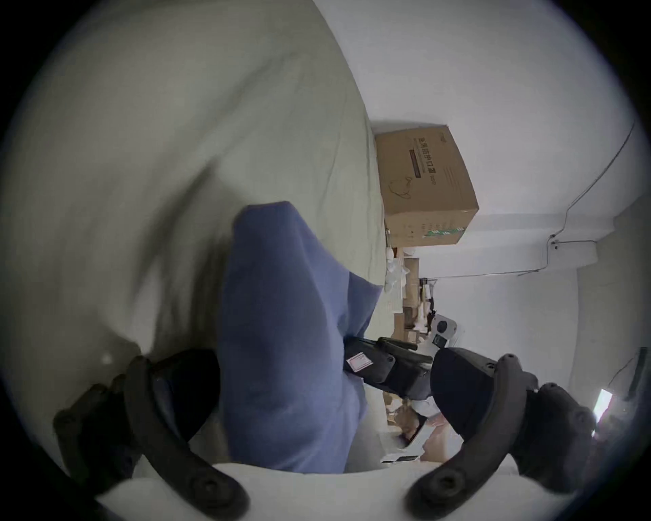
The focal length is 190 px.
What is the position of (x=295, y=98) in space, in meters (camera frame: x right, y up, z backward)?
(-0.029, 0.154, -0.138)

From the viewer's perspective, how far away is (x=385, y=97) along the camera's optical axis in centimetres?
74.0

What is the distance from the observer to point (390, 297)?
861 millimetres

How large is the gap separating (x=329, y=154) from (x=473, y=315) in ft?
10.268

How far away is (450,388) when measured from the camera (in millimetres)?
60

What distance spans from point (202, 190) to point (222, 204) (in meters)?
0.013

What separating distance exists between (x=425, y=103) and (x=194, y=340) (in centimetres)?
125.7

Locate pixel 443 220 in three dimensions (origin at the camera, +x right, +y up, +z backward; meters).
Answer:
(0.601, 0.206, -0.854)

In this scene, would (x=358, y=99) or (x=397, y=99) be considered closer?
(x=358, y=99)

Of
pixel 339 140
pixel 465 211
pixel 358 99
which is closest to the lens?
pixel 339 140

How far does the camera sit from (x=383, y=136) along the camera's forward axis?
0.991 meters

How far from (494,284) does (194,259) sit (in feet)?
11.190

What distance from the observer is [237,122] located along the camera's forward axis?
0.265 feet

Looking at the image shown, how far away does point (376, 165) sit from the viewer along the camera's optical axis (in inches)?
32.10

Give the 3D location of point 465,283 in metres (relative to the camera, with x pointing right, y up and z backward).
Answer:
(2.094, -0.326, -2.408)

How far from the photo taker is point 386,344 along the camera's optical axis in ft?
0.573

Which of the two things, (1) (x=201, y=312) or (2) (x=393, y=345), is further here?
(2) (x=393, y=345)

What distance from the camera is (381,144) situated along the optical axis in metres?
0.984

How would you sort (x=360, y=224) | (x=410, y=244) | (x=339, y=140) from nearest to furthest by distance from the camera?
1. (x=339, y=140)
2. (x=360, y=224)
3. (x=410, y=244)

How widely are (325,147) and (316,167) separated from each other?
0.049 meters

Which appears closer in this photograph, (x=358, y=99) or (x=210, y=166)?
(x=210, y=166)

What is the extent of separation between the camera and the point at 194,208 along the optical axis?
0.213ft

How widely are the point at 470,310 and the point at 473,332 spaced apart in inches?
13.51
